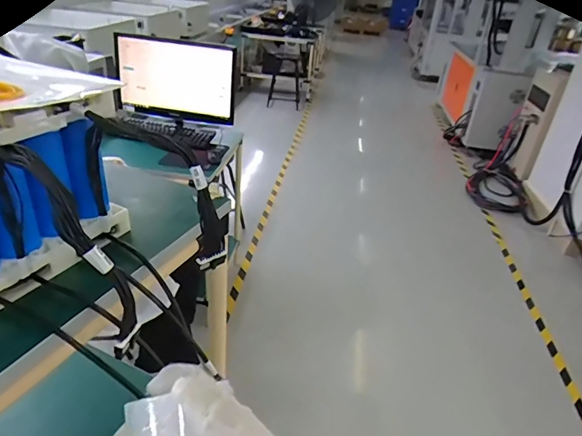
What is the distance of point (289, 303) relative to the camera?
2231 mm

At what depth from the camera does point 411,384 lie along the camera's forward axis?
2033 mm

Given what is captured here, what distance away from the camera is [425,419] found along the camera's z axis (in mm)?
1989

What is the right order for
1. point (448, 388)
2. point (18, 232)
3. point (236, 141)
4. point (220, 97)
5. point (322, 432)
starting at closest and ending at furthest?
point (18, 232) → point (220, 97) → point (236, 141) → point (448, 388) → point (322, 432)

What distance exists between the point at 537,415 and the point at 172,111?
184.2 centimetres

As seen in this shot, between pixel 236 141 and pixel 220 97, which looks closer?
pixel 220 97

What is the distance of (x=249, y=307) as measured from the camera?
2.147 m

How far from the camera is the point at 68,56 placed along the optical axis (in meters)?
1.027

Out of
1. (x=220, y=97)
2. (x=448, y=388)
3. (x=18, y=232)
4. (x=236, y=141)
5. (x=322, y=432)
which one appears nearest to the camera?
(x=18, y=232)

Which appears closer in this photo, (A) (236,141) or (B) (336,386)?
(A) (236,141)

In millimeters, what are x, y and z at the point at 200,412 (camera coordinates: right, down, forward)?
(-47, 101, 224)

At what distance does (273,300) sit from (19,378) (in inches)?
74.51

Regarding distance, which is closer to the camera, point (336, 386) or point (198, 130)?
point (198, 130)

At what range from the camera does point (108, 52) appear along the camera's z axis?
1811mm

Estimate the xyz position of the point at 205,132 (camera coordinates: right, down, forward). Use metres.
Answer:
(-0.330, -0.331, 1.669)

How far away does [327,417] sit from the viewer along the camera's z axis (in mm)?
2151

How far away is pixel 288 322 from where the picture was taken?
221.8 centimetres

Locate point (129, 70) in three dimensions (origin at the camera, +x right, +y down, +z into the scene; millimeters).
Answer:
(-598, -545, 1599)

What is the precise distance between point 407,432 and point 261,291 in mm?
953

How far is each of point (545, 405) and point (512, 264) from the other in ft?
2.882

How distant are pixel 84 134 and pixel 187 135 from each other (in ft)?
4.146

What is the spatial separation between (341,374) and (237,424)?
2.069 m

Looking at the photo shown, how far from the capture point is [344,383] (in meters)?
2.170
